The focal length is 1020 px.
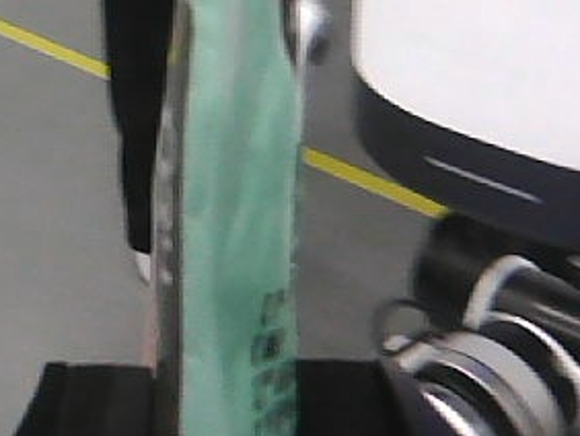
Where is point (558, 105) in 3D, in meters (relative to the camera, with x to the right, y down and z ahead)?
(0.165, -0.070, 0.638)

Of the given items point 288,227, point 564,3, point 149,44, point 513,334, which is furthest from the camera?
point 149,44

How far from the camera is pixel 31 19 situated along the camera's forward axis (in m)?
2.71

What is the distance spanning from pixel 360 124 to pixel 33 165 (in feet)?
4.95

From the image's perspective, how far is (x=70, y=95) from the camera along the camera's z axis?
2377mm

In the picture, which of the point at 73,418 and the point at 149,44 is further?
the point at 149,44

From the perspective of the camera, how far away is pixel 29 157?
84.48 inches

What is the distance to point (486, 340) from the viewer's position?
0.45 meters

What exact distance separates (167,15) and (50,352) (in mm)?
648

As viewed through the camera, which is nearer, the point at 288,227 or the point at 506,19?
the point at 288,227

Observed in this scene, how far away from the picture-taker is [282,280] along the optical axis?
0.288ft

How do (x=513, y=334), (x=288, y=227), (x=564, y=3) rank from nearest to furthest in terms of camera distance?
(x=288, y=227)
(x=513, y=334)
(x=564, y=3)

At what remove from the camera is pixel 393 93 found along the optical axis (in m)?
0.70

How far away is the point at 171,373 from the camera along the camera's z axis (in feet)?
0.30

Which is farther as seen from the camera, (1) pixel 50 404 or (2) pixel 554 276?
(2) pixel 554 276

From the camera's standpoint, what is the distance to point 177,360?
8.8 centimetres

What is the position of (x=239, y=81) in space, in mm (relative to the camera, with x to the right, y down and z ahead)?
(-4, -11, 84)

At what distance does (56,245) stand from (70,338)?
261mm

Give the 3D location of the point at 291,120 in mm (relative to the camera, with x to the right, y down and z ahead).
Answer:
(0, -8, 88)

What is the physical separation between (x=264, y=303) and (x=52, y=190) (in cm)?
203.0

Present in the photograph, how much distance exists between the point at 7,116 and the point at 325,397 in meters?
2.27

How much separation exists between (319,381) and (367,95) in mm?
623

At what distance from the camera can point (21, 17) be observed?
2718 millimetres
